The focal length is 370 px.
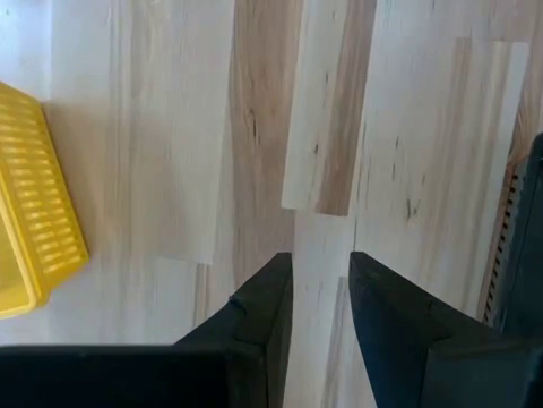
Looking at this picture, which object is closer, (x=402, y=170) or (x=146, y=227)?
(x=402, y=170)

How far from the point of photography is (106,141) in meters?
0.267

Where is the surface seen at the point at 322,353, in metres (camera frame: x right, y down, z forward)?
(0.035, 0.102, 0.248)

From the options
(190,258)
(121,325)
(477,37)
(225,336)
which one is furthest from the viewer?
(121,325)

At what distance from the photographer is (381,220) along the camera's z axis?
22.8cm

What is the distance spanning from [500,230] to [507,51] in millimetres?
104

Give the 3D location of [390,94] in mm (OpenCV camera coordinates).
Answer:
(72, -66, 218)

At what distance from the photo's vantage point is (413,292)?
0.076 m

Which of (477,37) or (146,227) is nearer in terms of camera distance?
(477,37)

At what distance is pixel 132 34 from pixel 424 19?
188mm

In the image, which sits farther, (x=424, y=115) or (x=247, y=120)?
(x=247, y=120)

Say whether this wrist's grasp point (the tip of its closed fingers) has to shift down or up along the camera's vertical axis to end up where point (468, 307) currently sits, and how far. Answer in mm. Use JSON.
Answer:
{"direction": "down", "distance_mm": 45}

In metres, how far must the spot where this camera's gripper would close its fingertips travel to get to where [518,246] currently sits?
0.117

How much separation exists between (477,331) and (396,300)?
0.016m

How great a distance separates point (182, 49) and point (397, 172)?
0.528 feet

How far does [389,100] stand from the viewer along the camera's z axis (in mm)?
219

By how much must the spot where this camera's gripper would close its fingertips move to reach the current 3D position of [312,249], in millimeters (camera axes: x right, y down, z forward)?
(11, 10, 133)

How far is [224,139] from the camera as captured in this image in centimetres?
24.6

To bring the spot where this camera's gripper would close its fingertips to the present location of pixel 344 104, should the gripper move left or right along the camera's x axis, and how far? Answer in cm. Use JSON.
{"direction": "right", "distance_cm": 2.9}

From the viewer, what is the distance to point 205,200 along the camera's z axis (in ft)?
0.835

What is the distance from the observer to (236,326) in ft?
0.209

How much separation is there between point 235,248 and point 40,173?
14.1 cm

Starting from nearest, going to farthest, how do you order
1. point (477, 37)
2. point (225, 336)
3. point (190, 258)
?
point (225, 336) < point (477, 37) < point (190, 258)

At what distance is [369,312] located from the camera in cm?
8.4

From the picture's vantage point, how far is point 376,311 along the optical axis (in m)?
0.080

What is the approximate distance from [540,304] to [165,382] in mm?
250

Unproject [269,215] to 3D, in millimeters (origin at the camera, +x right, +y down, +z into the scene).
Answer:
(-1, 8, 245)
